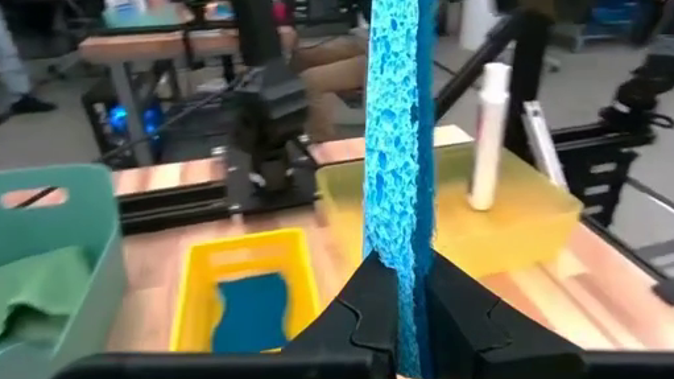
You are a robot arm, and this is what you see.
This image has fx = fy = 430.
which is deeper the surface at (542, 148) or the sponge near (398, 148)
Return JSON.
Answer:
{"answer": "surface at (542, 148)"}
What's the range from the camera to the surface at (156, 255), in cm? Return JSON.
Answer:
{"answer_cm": 51.3}
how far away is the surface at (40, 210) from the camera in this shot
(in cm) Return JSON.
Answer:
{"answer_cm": 46.2}
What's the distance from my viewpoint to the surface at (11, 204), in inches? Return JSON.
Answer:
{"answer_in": 18.2}
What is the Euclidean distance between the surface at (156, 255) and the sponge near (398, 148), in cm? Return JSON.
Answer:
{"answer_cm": 48.2}
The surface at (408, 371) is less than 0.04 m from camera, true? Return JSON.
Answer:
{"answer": false}
